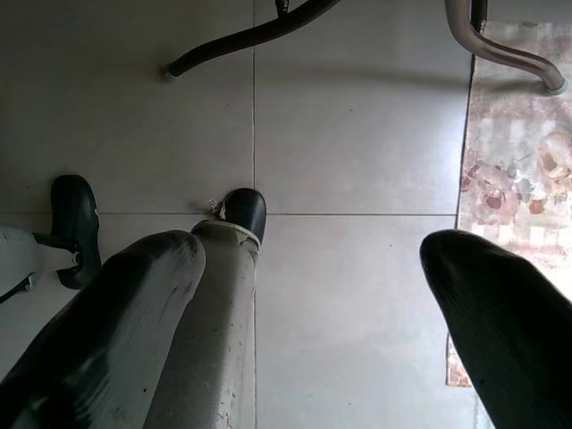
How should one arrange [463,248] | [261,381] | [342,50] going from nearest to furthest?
[463,248] → [342,50] → [261,381]

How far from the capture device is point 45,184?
61.6 cm

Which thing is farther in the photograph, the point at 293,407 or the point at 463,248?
the point at 293,407

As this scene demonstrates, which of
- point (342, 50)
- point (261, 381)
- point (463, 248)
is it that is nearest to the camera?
point (463, 248)

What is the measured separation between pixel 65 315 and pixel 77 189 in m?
0.621

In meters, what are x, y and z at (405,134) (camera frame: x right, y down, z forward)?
(0.199, -0.130, 0.607)

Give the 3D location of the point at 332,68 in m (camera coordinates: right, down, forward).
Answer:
(0.073, -0.232, 0.583)

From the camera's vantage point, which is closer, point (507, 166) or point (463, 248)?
point (463, 248)

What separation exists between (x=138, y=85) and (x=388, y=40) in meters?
0.409

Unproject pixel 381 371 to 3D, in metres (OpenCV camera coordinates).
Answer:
(0.173, 0.292, 0.664)

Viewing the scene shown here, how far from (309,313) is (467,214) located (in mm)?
328

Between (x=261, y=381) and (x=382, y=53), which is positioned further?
(x=261, y=381)

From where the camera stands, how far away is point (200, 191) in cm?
61.8

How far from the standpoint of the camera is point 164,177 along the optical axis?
0.613 meters

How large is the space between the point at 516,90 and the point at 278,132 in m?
0.402

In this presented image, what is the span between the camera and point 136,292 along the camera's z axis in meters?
0.066

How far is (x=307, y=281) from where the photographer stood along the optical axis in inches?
25.27

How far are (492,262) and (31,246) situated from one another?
0.568 metres

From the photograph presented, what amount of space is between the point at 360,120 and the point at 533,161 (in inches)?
12.15

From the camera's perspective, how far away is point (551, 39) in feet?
1.925

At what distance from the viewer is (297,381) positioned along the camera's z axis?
2.190ft

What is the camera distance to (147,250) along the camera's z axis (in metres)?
0.077

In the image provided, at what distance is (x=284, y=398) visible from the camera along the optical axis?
2.206ft
